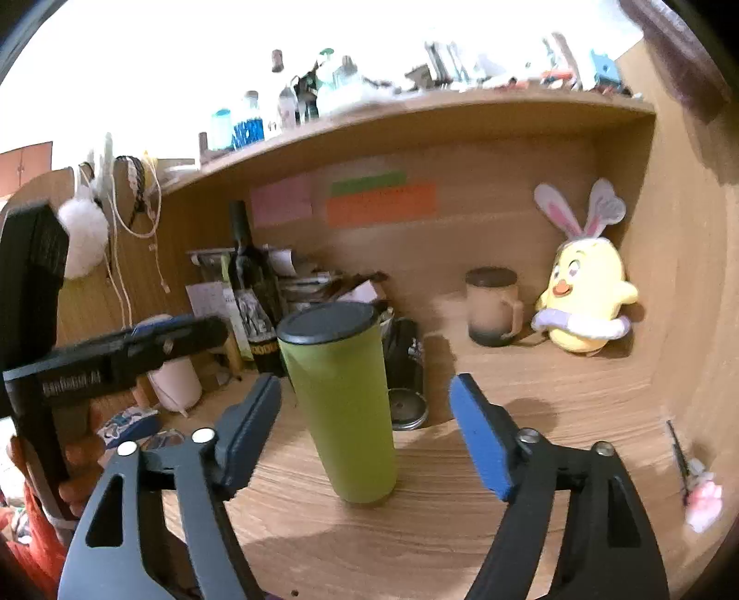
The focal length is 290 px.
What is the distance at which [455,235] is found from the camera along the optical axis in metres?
0.479

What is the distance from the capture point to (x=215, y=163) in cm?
31.8

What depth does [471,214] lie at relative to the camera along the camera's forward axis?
45.7 cm

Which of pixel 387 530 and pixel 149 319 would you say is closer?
pixel 387 530

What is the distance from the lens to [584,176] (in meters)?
0.355

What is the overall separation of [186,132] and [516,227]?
82.5 cm

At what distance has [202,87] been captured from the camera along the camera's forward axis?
0.488 metres

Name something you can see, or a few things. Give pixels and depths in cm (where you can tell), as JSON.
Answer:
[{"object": "green tumbler", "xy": [344, 406], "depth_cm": 16.6}, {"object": "pink hair clip", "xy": [702, 499]}, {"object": "lidded mug", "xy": [492, 307], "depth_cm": 41.1}, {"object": "yellow plush chick", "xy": [584, 300], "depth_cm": 30.7}]

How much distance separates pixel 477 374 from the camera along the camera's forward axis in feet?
1.260

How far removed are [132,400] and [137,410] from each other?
0.096 feet

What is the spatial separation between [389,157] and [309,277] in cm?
26.1

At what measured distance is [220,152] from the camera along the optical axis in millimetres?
346

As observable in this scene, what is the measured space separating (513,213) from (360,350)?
424 millimetres

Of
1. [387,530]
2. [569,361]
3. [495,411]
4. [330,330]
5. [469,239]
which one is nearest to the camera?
[495,411]

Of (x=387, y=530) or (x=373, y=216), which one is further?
(x=373, y=216)

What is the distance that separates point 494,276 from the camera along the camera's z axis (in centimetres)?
42.9

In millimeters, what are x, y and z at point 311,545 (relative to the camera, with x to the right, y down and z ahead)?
(-45, 204, 176)

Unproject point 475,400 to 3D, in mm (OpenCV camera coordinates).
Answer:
(40, 34, 93)
